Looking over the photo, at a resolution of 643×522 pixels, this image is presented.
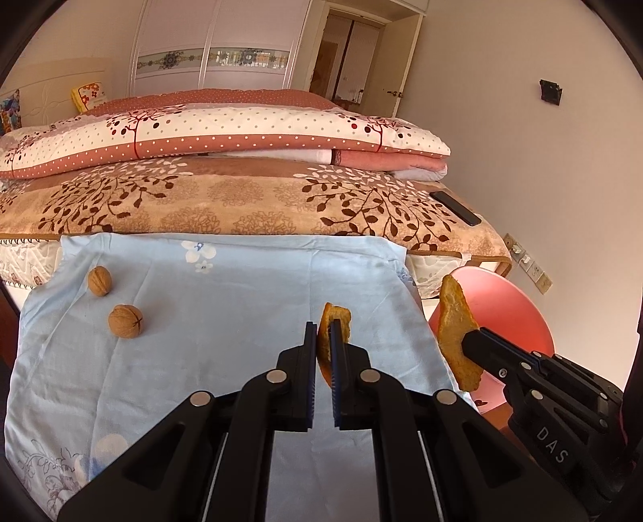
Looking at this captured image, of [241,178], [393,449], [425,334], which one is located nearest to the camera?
[393,449]

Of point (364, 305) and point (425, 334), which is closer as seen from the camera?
point (425, 334)

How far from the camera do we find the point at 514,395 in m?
0.074

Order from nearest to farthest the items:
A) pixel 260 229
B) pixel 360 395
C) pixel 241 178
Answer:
pixel 360 395, pixel 260 229, pixel 241 178

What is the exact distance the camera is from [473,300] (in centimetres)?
37.6

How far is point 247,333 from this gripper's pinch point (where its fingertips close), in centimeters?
12.5

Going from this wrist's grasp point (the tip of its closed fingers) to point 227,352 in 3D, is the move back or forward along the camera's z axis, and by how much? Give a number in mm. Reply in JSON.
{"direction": "forward", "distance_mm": 75}

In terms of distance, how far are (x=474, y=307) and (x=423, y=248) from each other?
0.152m

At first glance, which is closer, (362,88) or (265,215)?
(265,215)

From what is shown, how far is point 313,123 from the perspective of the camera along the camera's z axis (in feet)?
1.633

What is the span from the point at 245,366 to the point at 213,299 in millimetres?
85

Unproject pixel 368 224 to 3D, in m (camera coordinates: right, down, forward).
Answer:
(0.081, -0.072, 0.431)

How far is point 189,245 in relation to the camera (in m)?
0.277

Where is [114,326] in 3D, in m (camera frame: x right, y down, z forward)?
(-0.191, 0.057, 0.162)

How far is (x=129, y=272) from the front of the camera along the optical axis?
23.6cm

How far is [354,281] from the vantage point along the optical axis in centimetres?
31.5

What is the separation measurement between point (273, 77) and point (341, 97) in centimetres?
138.8

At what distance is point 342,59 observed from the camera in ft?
8.104

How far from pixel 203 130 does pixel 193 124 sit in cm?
3.2

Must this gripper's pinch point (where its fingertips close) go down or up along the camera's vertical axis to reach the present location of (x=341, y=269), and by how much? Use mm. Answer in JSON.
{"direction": "up", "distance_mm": 29}

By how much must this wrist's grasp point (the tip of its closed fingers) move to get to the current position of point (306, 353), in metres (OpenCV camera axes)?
(-0.006, 0.000, -0.038)

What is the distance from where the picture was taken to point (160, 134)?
0.419 m

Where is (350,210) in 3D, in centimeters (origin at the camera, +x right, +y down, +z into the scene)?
(5.1, -9.8, 43.8)

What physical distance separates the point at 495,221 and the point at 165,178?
1623 millimetres

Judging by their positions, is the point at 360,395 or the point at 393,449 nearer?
the point at 393,449

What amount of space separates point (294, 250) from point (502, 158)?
1.545 metres

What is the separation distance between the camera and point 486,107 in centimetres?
115.1
